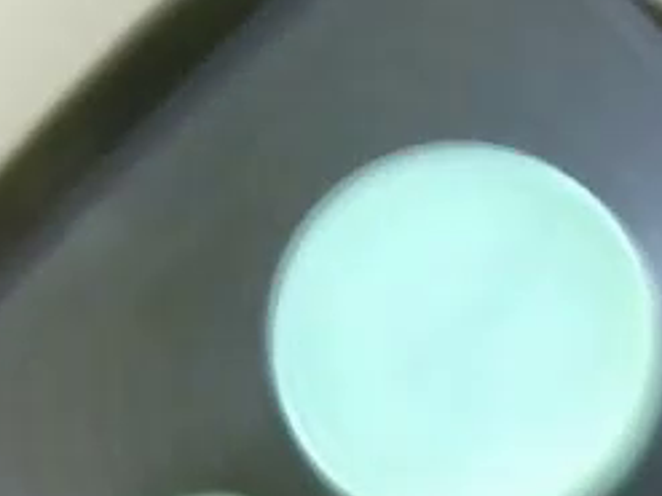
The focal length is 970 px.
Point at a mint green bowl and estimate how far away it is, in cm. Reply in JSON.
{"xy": [467, 325], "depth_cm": 28.6}
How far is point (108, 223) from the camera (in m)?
0.359
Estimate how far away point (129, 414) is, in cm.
34.8
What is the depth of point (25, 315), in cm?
36.1
